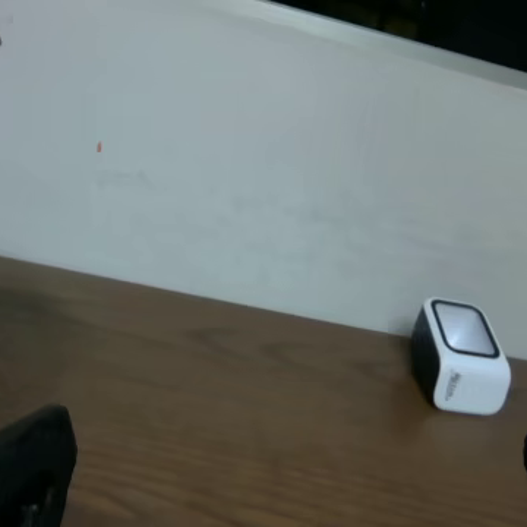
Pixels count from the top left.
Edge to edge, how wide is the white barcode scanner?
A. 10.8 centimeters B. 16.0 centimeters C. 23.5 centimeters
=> A
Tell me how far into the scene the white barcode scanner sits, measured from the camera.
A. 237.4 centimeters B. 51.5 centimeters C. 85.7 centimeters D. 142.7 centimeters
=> B
